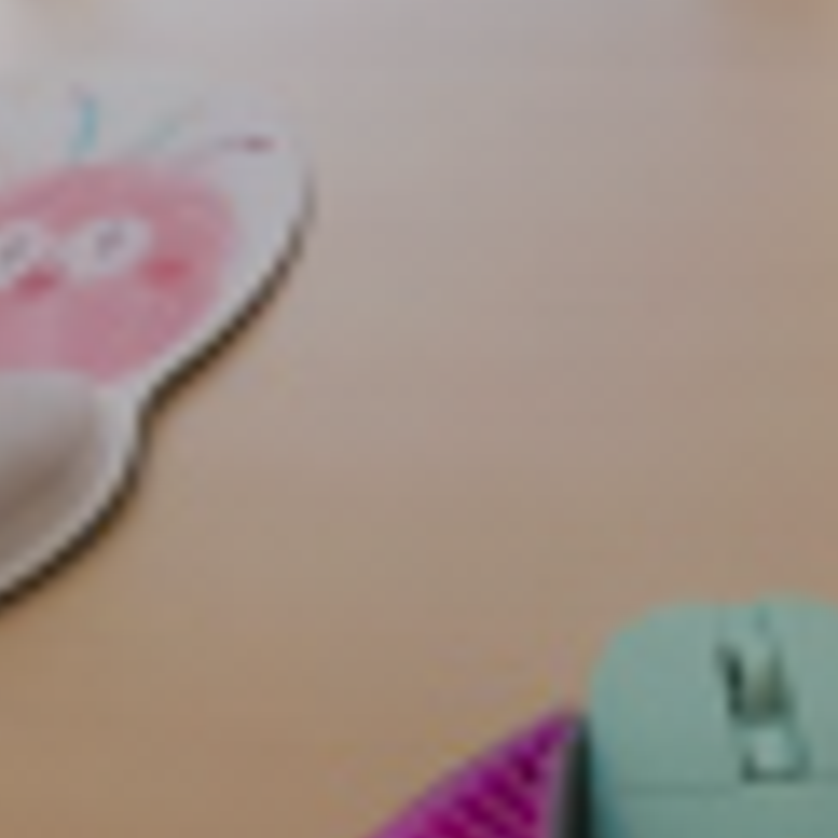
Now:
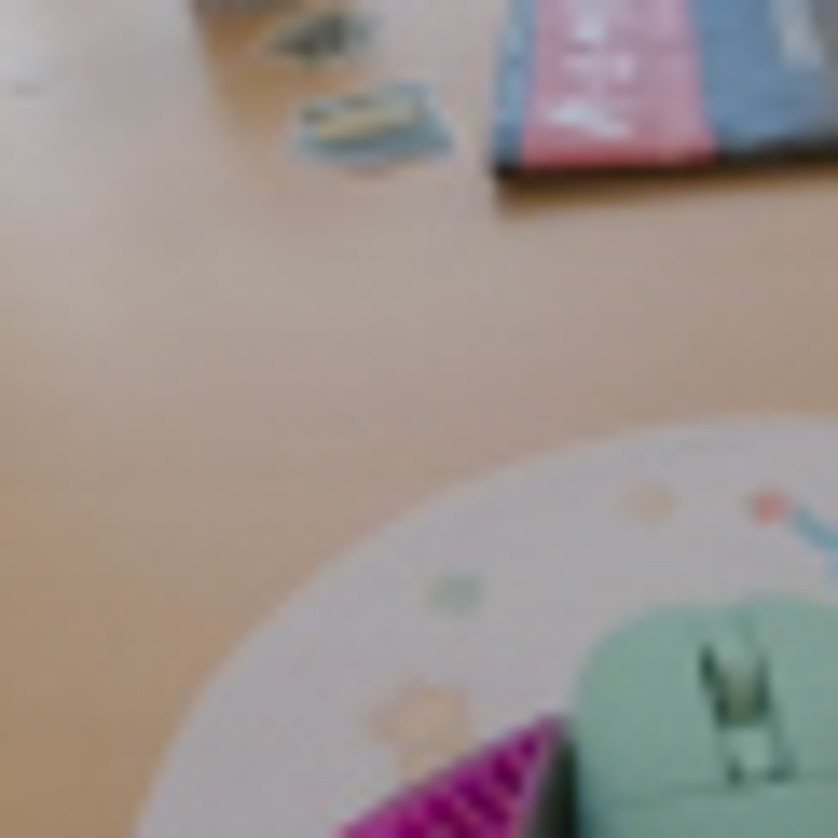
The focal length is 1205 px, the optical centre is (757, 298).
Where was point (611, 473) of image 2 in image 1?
[16, 86]
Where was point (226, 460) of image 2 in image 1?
out of view
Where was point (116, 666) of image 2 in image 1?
out of view
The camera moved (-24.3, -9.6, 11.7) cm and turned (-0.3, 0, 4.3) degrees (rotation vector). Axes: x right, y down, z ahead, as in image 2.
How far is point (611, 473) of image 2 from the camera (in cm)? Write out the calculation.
In image 1: (16, 86)
Lens distortion: too large to triangulate
Depth by eye ≈ 25.6 cm
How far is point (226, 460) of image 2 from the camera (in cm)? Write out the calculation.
In image 1: out of view, so can't triangulate
Depth by eye ≈ 26.3 cm
